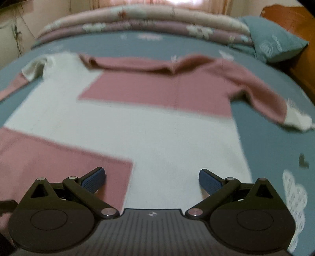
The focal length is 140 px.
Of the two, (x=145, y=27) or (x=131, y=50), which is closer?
(x=131, y=50)

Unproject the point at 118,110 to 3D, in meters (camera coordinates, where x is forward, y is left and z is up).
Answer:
(0.220, 0.053, 0.038)

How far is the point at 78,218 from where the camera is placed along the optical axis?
0.049 metres

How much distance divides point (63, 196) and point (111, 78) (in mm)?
274

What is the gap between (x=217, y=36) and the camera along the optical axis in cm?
68.2

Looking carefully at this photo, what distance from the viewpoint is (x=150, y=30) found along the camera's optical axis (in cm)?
74.6

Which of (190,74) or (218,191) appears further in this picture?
(190,74)

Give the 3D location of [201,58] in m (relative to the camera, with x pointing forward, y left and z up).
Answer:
(0.312, -0.120, 0.186)

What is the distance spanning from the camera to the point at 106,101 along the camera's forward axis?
0.235 metres

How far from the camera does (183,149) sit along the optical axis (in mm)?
176

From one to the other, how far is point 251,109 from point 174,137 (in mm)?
197

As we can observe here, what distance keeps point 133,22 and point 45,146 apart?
3.036 ft

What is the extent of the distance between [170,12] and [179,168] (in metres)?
0.926

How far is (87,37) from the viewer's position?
27.15 inches

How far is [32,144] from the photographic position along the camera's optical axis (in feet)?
0.546

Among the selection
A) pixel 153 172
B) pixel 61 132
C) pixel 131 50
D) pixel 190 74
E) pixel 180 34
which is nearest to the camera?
pixel 153 172

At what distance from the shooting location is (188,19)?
2.196 ft
